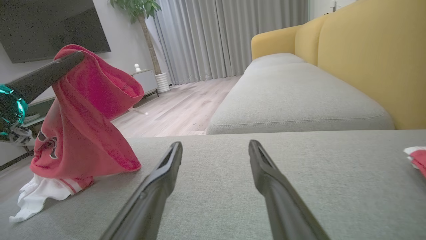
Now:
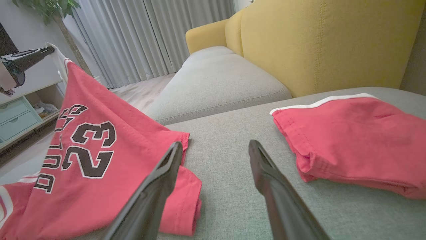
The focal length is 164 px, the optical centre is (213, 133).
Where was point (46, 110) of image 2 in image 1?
hidden
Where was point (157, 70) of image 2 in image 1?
[217, 72]
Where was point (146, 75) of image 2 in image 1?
[206, 76]
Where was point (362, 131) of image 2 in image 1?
out of view
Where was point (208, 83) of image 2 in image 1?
[284, 93]
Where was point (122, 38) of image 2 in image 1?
[190, 40]
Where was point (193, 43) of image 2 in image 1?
[258, 49]
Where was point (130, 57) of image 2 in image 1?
[194, 58]
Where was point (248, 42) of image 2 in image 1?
[329, 52]
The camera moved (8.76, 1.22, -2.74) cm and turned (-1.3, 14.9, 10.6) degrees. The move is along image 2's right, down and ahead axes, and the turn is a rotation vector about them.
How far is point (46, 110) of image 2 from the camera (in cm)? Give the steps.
In image 1: hidden, so can't triangulate
Depth ≈ 204.2 cm
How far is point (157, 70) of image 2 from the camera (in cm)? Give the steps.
In image 1: (217, 72)
Lens distortion: small
With the camera's turn undone = (217, 72) rotated by (1.3, -14.9, -10.6) degrees = (161, 70)
Disparity in x = 161 − 157 = 4 px, too small to triangulate
Depth ≈ 348.1 cm
